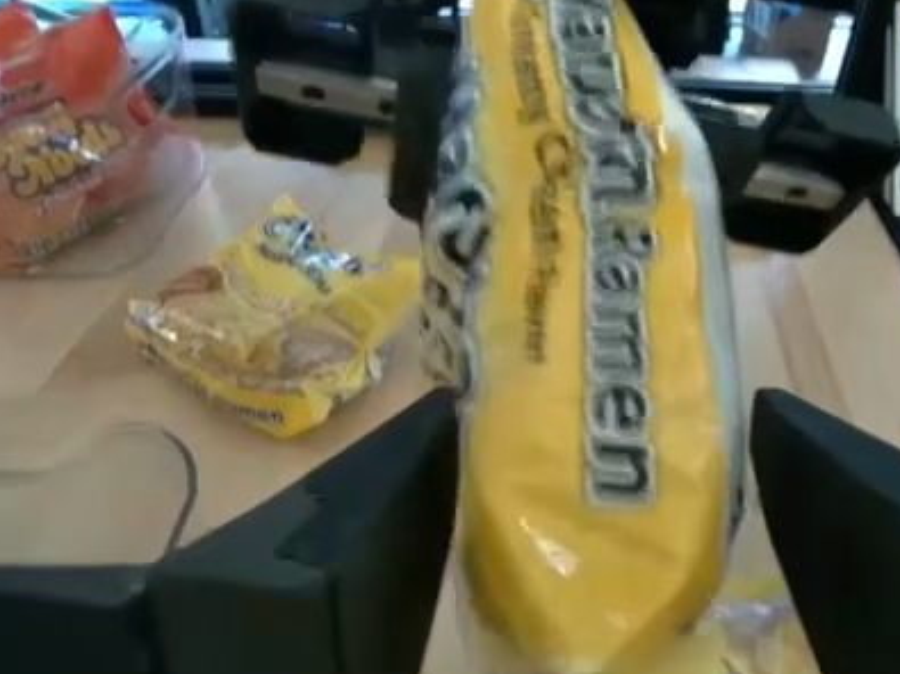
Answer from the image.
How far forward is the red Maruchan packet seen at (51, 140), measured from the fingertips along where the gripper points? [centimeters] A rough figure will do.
33
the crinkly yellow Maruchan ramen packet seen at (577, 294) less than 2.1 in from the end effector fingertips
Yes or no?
yes
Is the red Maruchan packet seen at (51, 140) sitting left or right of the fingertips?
left
